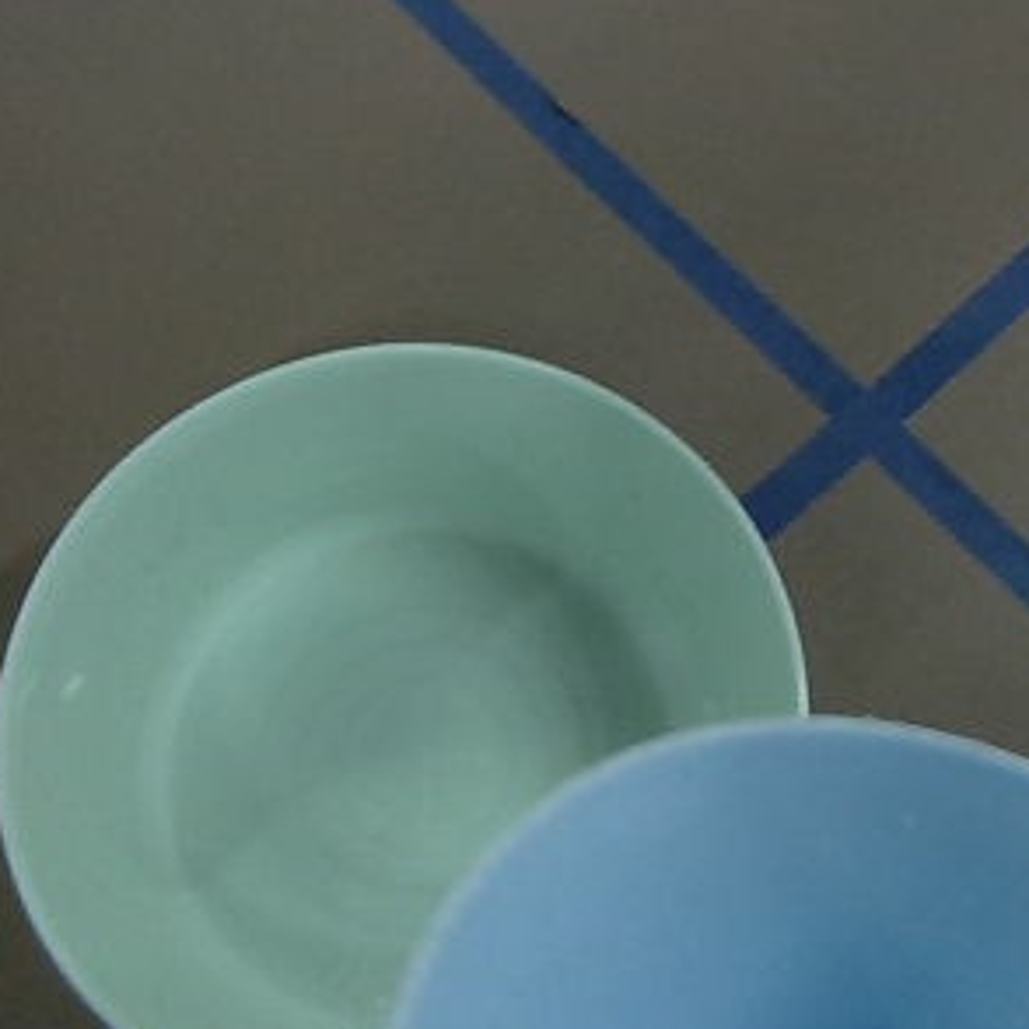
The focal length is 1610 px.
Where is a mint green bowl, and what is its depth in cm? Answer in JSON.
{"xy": [390, 586], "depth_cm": 28.9}
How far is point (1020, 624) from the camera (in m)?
0.30
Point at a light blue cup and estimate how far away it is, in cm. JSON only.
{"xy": [810, 985], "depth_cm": 17.4}
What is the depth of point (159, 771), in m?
0.27
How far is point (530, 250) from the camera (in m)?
0.33
